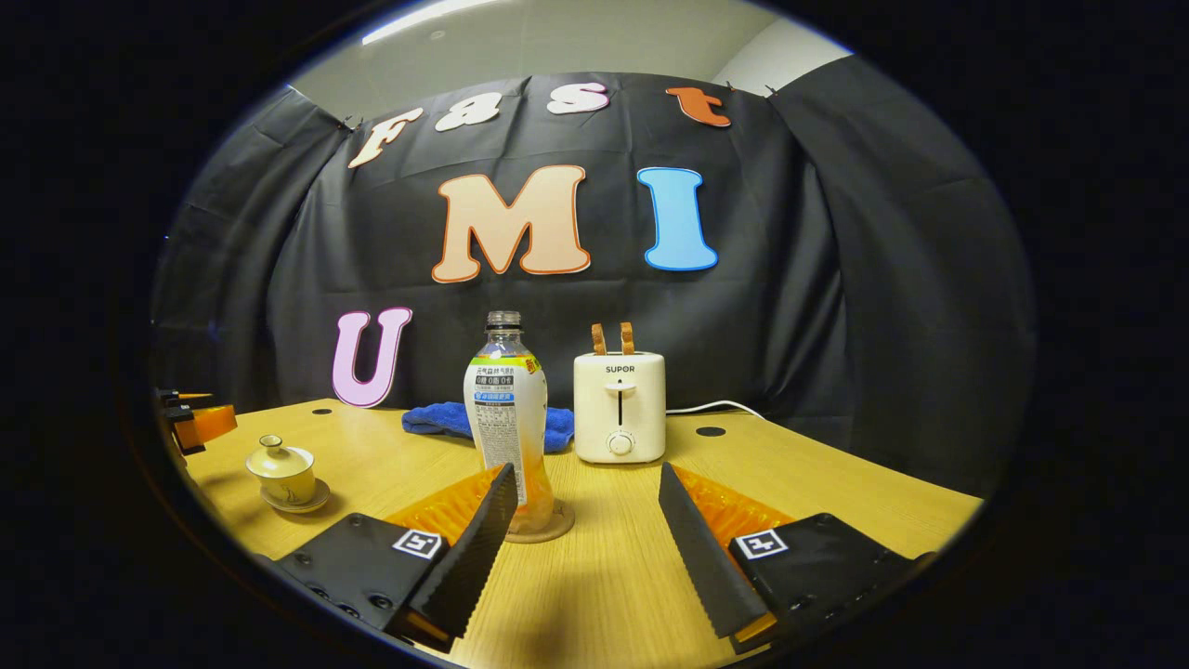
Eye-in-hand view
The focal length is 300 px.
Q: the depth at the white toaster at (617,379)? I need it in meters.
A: Approximately 0.40 meters.
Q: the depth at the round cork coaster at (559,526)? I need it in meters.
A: Approximately 0.24 meters.
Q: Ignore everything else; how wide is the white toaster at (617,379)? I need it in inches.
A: Approximately 5 inches.
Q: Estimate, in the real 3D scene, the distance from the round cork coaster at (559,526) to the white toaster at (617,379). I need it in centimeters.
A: Approximately 22 centimeters.
